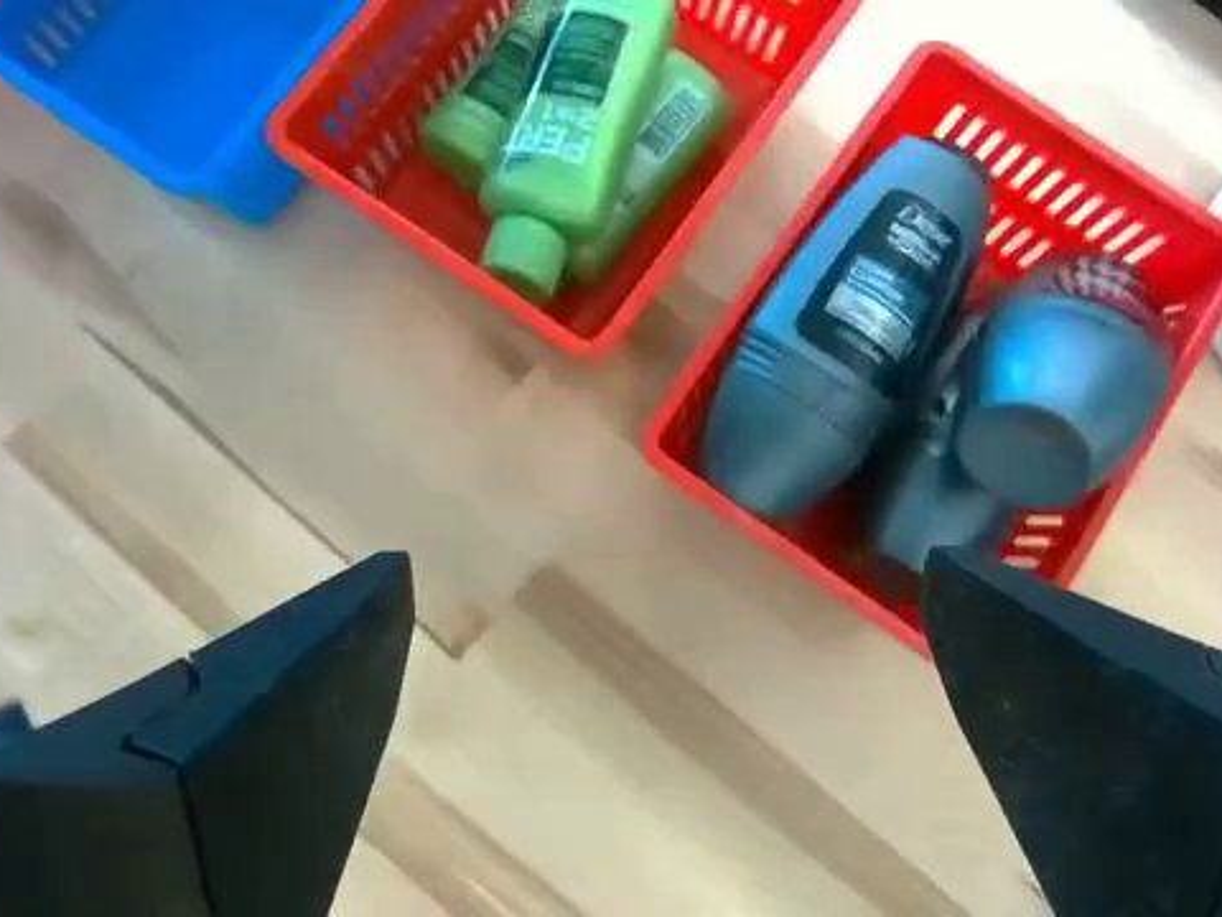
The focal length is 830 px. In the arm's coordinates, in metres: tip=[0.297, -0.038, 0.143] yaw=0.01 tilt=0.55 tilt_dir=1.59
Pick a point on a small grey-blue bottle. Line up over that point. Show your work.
Small grey-blue bottle: at (859, 304)
Spot straight below the gripper: (649, 611)
Gap right in the image ~ 0.051 m
Gap up in the image ~ 0.076 m
Image right, in the arm's axes = (cos(yaw), sin(yaw)) = (cos(0.01), sin(0.01)) = (1.000, 0.010)
Image up, in the arm's axes = (-sin(yaw), cos(yaw)) = (-0.010, 1.000)
Move = gap right * image right + gap up * image up = 0.051 * (1.000, 0.010) + 0.076 * (-0.010, 1.000) = (0.050, 0.077) m
New position = tip + move = (0.297, -0.038) + (0.050, 0.077) = (0.347, 0.039) m
Distance to move = sqrt(0.050**2 + 0.077**2) = 0.092 m
Already lined up (within 0.02 m)? 0.092 >= 0.02, so no
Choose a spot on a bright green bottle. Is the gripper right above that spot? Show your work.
Bright green bottle: at (464, 128)
Spot straight below the gripper: (649, 611)
Gap right in the image ~ -0.059 m
Gap up in the image ~ 0.149 m
Image right, in the arm's axes = (cos(yaw), sin(yaw)) = (cos(0.01), sin(0.01)) = (1.000, 0.010)
Image up, in the arm's axes = (-sin(yaw), cos(yaw)) = (-0.010, 1.000)
Move = gap right * image right + gap up * image up = -0.059 * (1.000, 0.010) + 0.149 * (-0.010, 1.000) = (-0.060, 0.148) m
New position = tip + move = (0.297, -0.038) + (-0.060, 0.148) = (0.237, 0.110) m
Distance to move = sqrt((-0.060)**2 + 0.148**2) = 0.160 m
Lined up (within 0.02 m)? 0.160 >= 0.02, so no
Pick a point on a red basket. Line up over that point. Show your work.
Red basket: at (1080, 202)
Spot straight below the gripper: (649, 611)
Gap right in the image ~ 0.132 m
Gap up in the image ~ 0.124 m
Image right, in the arm's axes = (cos(yaw), sin(yaw)) = (cos(0.01), sin(0.01)) = (1.000, 0.010)
Image up, in the arm's axes = (-sin(yaw), cos(yaw)) = (-0.010, 1.000)
Move = gap right * image right + gap up * image up = 0.132 * (1.000, 0.010) + 0.124 * (-0.010, 1.000) = (0.131, 0.125) m
New position = tip + move = (0.297, -0.038) + (0.131, 0.125) = (0.428, 0.087) m
Distance to move = sqrt(0.131**2 + 0.125**2) = 0.181 m
Already lined up (within 0.02 m)? 0.181 >= 0.02, so no
